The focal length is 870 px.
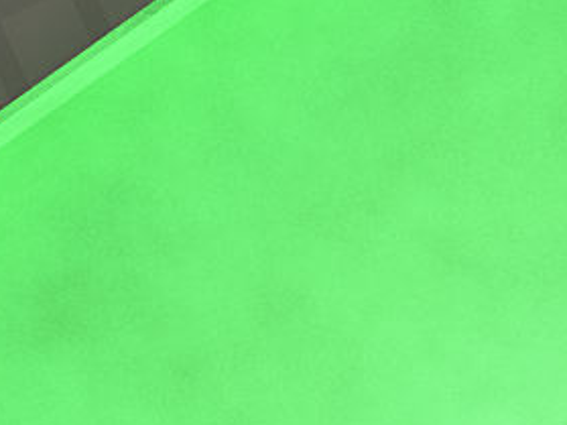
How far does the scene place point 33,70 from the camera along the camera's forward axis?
221mm

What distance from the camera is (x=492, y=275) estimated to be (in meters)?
0.224

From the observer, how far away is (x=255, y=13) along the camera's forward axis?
217 millimetres

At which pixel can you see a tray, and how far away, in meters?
(356,301), 0.225 meters

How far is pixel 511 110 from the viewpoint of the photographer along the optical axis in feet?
0.721

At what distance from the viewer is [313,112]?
22.0 centimetres
